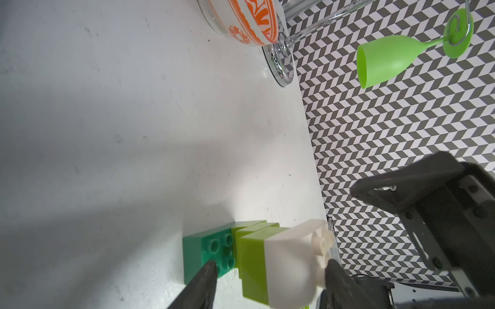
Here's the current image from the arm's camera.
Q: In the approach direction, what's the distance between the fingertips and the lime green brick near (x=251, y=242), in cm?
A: about 1.8 cm
